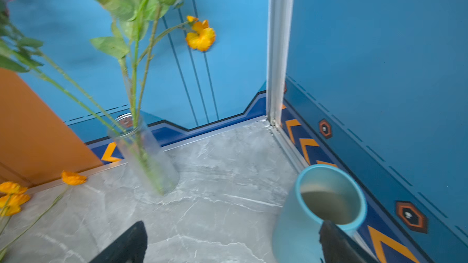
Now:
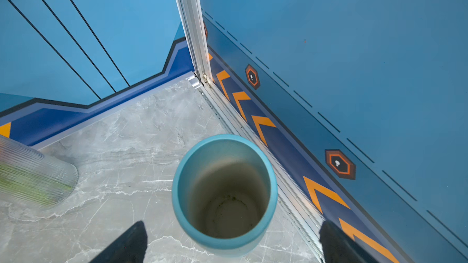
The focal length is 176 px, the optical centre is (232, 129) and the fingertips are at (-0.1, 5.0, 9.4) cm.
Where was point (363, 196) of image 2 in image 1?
[436, 251]
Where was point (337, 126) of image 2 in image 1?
[409, 181]
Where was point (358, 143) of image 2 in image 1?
[430, 198]
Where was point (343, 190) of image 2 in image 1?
[415, 245]
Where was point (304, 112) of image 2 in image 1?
[375, 164]
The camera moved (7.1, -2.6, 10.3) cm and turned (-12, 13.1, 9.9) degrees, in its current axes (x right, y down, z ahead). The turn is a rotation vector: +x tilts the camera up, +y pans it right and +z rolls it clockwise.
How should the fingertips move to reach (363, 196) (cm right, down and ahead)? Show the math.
In image 1: (436, 251)
Lens distortion: small, but non-square pixels can throw off triangulation
Estimated depth ≈ 22.6 cm
Right of the camera ≈ 16.8 cm
Down from the camera ≈ 8.1 cm
Offset = (right, down, depth) - fingertips = (16.8, 8.1, 22.6) - (-0.1, 5.0, 9.4) = (16.9, 3.1, 13.2) cm
If I closed now, would that point be between the fingertips? no
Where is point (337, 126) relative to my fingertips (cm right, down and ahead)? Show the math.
In image 1: (409, 181)
Lens distortion: small, but non-square pixels can throw off triangulation
Estimated depth ≈ 21.1 cm
Right of the camera = (x - centre x) × depth / focal length = (337 - 232) × 21.1 / 176 = 12.6 cm
Down from the camera = (y - centre y) × depth / focal length = (126 - 129) × 21.1 / 176 = -0.4 cm
Offset = (right, down, depth) - fingertips = (12.6, -0.4, 21.1) - (-0.1, 5.0, 9.4) = (12.7, -5.4, 11.7) cm
If I closed now, would that point be between the fingertips? no
